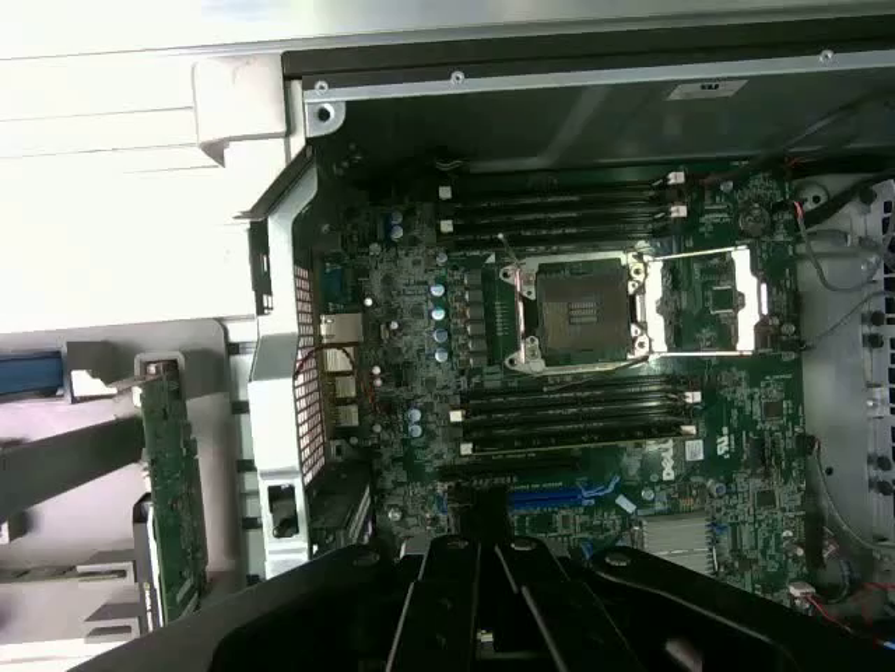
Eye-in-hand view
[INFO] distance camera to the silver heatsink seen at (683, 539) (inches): 13.9
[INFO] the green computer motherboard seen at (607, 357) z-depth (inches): 13.9
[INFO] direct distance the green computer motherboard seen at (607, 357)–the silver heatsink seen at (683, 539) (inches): 5.0
